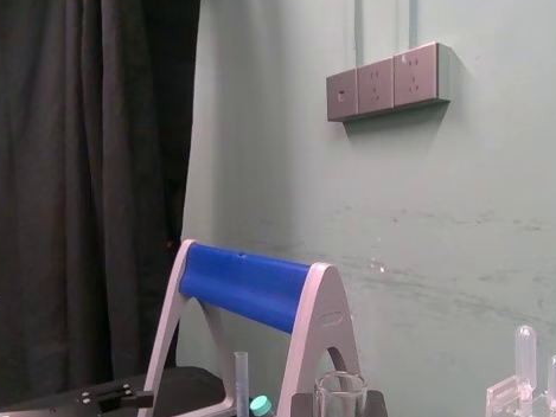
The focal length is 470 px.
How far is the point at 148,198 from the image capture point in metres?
1.022

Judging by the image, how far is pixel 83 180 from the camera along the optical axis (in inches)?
42.42

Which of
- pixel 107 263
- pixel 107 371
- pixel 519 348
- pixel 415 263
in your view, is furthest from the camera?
pixel 107 371

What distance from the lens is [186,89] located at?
1286 millimetres

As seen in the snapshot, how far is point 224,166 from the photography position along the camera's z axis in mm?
1369

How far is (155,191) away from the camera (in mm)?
1036

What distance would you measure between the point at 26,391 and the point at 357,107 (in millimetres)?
1059

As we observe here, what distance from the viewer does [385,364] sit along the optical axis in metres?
0.859

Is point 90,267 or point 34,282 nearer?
point 90,267

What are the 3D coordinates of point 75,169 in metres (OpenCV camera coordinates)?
(-0.449, -0.084, 1.077)

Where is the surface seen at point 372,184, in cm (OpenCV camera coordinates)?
(18.2, -4.6, 89.0)

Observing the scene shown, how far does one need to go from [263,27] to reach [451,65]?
0.586m

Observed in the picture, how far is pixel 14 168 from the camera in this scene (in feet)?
3.825

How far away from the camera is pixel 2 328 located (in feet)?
3.807

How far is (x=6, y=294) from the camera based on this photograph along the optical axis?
1162 millimetres

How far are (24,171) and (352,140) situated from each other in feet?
2.590

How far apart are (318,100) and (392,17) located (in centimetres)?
23.7

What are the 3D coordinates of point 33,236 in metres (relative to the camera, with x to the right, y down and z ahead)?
(-0.585, 0.069, 1.155)

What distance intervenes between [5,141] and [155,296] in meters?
0.539

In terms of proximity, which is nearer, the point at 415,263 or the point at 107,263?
the point at 415,263

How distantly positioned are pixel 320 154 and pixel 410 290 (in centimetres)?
36.1

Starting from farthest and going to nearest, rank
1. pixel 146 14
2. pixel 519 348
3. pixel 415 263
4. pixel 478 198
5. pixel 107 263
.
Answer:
pixel 146 14 → pixel 107 263 → pixel 415 263 → pixel 478 198 → pixel 519 348

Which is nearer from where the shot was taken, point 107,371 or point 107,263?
point 107,263
